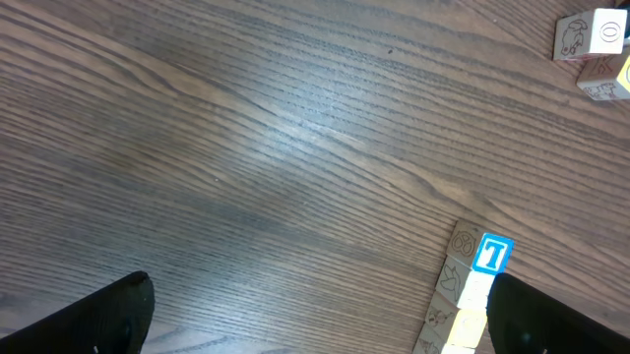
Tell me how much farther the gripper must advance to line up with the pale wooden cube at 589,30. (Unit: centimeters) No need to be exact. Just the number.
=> 18
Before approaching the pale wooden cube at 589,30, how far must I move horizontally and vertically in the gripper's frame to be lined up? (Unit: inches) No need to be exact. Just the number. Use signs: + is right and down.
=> (8, -3)
